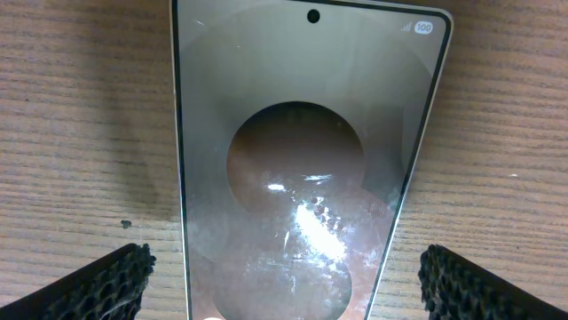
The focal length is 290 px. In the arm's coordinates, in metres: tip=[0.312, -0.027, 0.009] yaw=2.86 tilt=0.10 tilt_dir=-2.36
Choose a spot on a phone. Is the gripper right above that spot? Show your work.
Phone: pixel (308, 75)
Spot straight below the gripper: (281, 233)
Error right in the picture ≈ 0.008 m
Error up in the picture ≈ 0.059 m
Picture right, in the arm's axes = (cos(yaw), sin(yaw)) = (cos(2.86), sin(2.86)) = (-0.961, 0.278)
Picture up, in the arm's axes = (-sin(yaw), cos(yaw)) = (-0.278, -0.961)
Move = error right × picture right + error up × picture up = 0.008 × (-0.961, 0.278) + 0.059 × (-0.278, -0.961) = (-0.024, -0.054) m
New position = tip + move = (0.312, -0.027) + (-0.024, -0.054) = (0.288, -0.081) m
Distance to move = √((-0.024)² + (-0.054)²) = 0.059 m
Lined up (within 0.02 m)? 0.059 ≥ 0.02, so no
